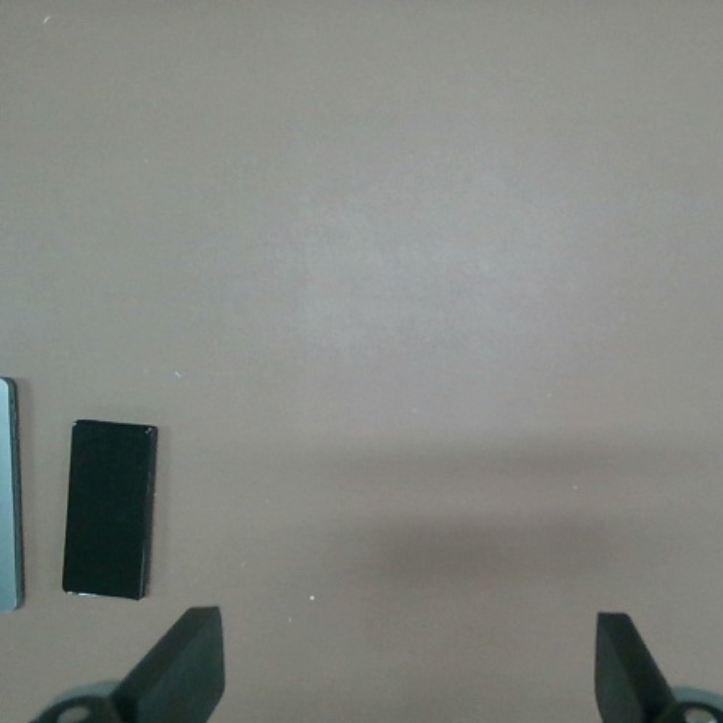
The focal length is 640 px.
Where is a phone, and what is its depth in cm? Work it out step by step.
Location: (109, 510)
Edges: (104, 596), (115, 424)
Size in pixels = √((115 - 104)² + (596 - 424)²) = 172 px
Real size ≈ 15.7 cm
Depth = focal length × real size / size in pixels = 640 × 15.7 / 172 = 58.4 cm
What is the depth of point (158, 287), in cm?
55.1
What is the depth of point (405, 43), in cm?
53.6
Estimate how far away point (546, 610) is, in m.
0.579
